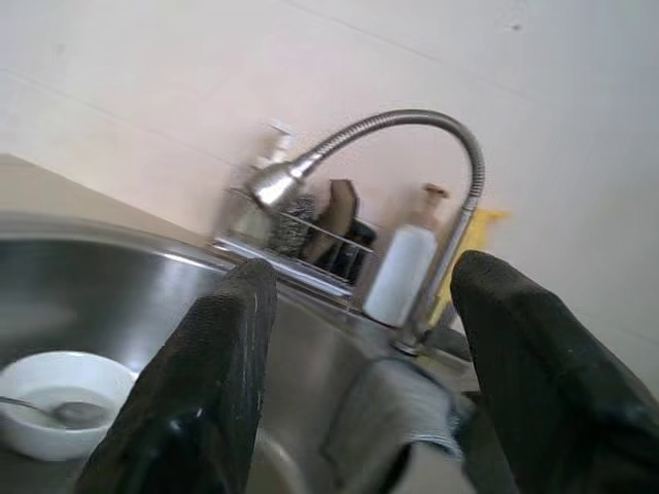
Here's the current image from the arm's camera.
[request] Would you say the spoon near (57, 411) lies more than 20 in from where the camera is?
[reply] No
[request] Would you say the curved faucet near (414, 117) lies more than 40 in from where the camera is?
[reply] No
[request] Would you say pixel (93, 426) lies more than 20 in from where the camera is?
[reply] No
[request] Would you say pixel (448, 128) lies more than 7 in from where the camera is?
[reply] Yes
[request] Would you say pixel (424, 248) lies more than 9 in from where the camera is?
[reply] Yes
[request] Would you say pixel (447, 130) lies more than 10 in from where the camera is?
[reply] Yes
